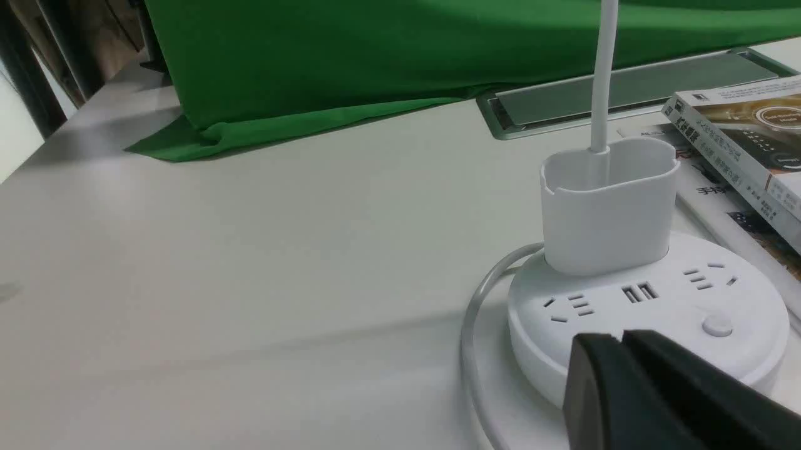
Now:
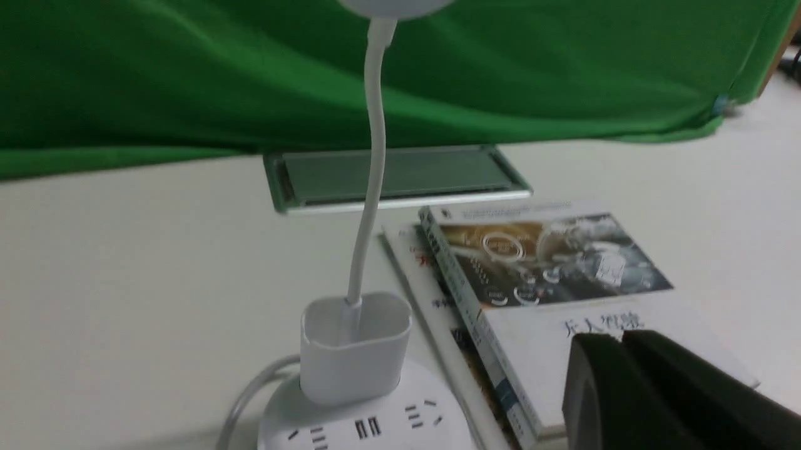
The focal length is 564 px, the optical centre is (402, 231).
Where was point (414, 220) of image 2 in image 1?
[658, 122]
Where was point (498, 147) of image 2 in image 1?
[751, 48]
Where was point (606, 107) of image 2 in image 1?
out of view
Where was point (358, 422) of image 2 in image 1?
[626, 289]
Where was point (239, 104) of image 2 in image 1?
[449, 44]
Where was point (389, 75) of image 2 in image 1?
out of view
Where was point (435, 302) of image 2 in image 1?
[702, 190]
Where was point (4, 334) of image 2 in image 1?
[260, 251]
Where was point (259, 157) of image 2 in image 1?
[472, 100]
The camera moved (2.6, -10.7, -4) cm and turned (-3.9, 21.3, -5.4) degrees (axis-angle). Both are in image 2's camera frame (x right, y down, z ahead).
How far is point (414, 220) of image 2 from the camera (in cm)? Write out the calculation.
Same point in image 1: (658, 122)
Lens distortion: small
Corrected for the turn = (658, 122) rotated by (3.9, -21.3, 5.4) degrees = (445, 107)
Disparity in y = 107 - 220 = -113 px
Pixels from centre = 107 - 231 = -124 px
Depth = (focal length * move down - pixels from centre * move ahead) / disparity = (564 * (-10.7) - (-124) * (-4)) / (-113) = (-6034.8 - 496) / (-113) = -6530.8 / (-113) = 57.8 cm
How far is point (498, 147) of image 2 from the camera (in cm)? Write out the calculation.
Same point in image 1: (751, 48)
Lens distortion: small
Corrected for the turn = (751, 48) rotated by (3.9, -21.3, 5.4) degrees = (525, 54)
Disparity in y = 54 - 147 = -93 px
Pixels from centre = 54 - 231 = -177 px
Depth = (focal length * move down - pixels from centre * move ahead) / disparity = (564 * (-10.7) - (-177) * (-4)) / (-93) = (-6034.8 - 708) / (-93) = -6742.8 / (-93) = 72.5 cm
